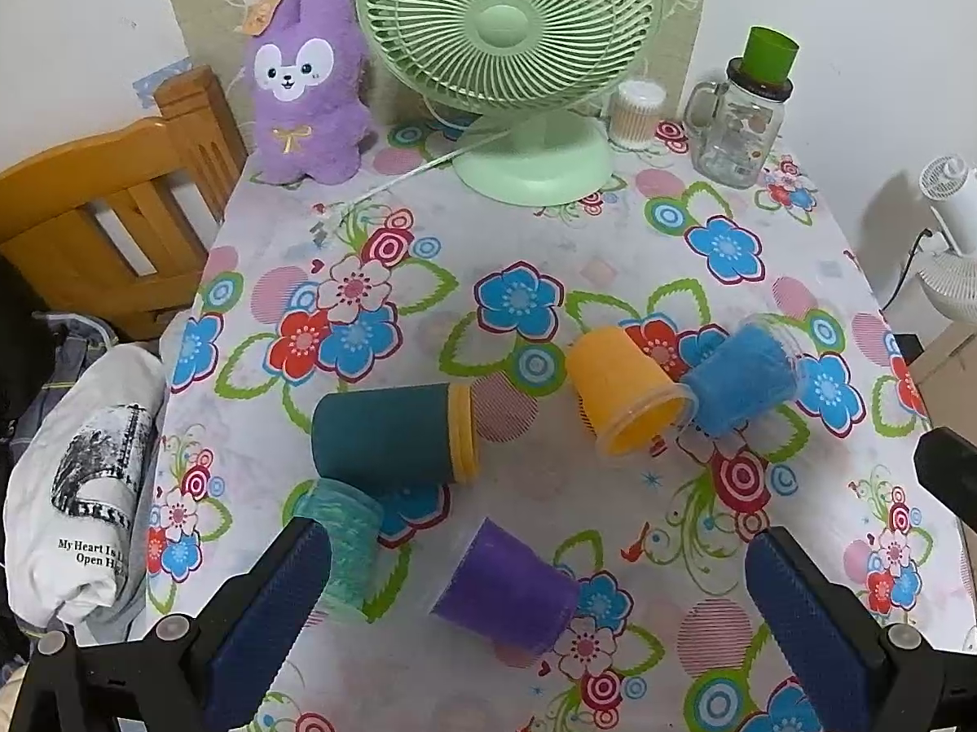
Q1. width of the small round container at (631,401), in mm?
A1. About 59 millimeters

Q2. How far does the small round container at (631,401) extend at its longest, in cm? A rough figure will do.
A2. About 9 centimeters

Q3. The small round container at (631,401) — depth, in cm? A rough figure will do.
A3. About 31 centimeters

